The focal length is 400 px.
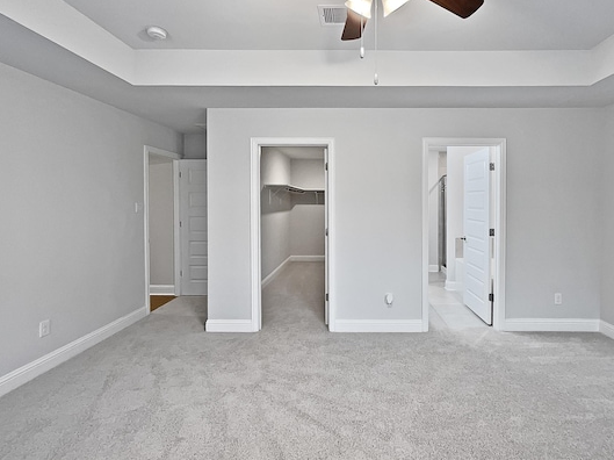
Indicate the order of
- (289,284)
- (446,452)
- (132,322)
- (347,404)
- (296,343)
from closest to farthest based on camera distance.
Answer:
(446,452) < (347,404) < (296,343) < (132,322) < (289,284)

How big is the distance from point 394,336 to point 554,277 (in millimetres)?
1781

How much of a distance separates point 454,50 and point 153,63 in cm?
246

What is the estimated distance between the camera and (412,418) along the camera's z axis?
2369 mm

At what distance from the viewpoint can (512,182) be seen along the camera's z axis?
3973mm

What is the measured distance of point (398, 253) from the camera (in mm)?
4063

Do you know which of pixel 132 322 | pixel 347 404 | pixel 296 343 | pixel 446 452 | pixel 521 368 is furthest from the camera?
pixel 132 322

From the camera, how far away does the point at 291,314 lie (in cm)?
483

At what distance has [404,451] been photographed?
6.71ft

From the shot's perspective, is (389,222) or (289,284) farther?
(289,284)

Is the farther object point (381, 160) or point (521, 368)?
point (381, 160)

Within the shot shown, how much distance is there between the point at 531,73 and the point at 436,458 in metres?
2.98

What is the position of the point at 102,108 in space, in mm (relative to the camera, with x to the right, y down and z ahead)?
(-2001, -1190, 4025)

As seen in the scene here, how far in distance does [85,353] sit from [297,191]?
5918mm

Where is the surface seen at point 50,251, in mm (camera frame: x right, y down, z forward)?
(-2093, 178, 3347)

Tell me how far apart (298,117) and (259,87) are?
0.77 m

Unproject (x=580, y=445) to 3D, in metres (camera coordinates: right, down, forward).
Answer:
(1.48, 1.16, 2.04)

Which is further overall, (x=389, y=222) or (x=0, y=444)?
(x=389, y=222)

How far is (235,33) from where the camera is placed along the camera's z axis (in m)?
2.98

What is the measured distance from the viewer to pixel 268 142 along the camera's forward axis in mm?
4122

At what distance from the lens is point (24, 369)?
303 centimetres

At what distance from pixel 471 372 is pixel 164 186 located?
5.09 metres

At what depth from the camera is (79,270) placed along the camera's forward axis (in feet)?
12.1
